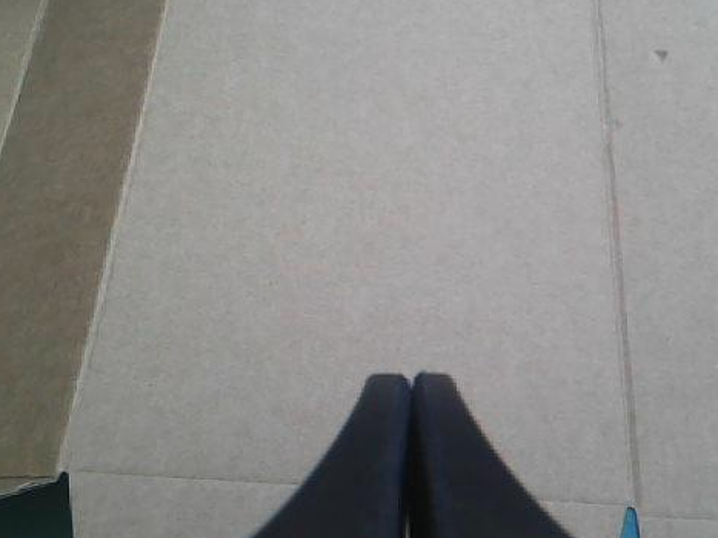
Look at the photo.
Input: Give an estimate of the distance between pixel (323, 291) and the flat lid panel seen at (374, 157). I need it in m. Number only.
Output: 0.062
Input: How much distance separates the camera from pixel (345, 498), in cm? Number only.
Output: 8.4
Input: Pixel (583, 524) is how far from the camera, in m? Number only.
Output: 0.250
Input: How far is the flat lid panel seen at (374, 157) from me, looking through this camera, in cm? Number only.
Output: 31.6
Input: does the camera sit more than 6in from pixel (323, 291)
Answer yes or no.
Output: Yes
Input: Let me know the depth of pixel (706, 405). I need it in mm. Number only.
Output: 258
